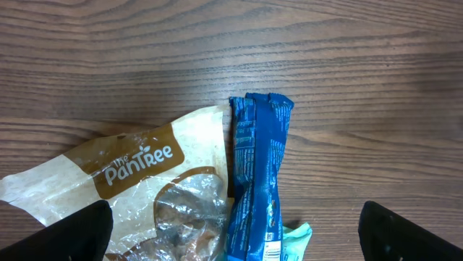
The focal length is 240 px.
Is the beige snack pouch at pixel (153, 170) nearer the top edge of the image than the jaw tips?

Yes.

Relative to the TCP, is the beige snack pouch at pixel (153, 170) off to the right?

No.

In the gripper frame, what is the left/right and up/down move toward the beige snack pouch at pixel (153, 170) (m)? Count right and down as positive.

[-0.062, 0.037]

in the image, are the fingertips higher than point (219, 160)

No.

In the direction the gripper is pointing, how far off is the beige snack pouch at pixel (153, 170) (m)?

0.082

